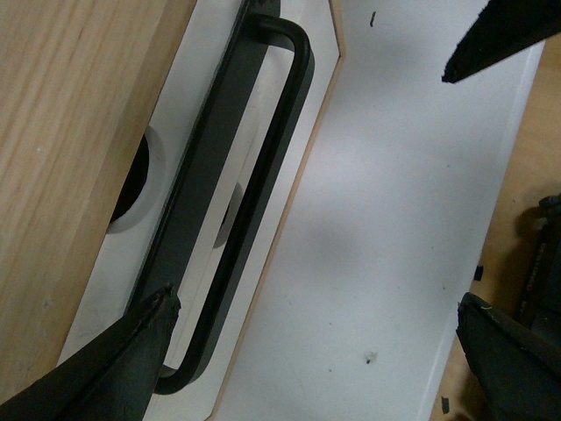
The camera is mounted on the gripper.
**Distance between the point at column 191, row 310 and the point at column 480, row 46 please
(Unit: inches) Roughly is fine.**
7 inches.

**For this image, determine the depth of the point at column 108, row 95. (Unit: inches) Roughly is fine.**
4 inches.

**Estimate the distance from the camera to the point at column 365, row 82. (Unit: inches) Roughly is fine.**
12 inches.

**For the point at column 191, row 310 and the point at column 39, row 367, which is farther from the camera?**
The point at column 191, row 310.

